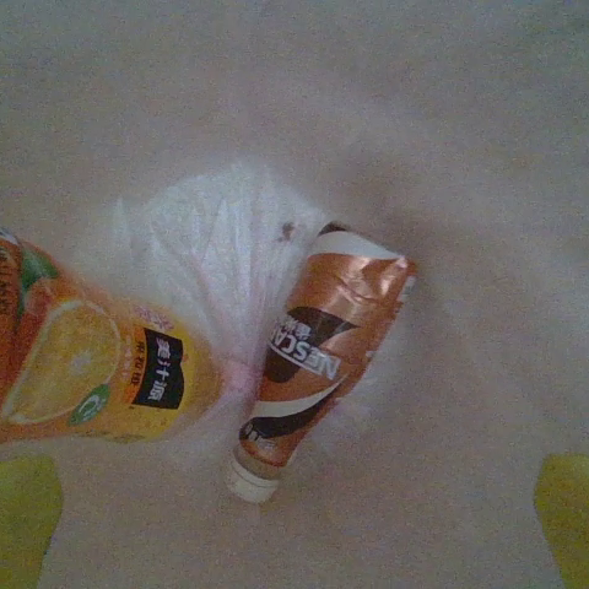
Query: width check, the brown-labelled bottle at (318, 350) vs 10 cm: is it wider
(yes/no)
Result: No
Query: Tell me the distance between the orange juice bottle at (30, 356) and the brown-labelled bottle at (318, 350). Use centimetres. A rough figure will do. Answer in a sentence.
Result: Measured point to point, the orange juice bottle at (30, 356) and the brown-labelled bottle at (318, 350) are 15 cm apart.
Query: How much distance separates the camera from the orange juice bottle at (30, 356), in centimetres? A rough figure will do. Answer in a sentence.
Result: The camera sees the orange juice bottle at (30, 356) at a depth of 11 cm.
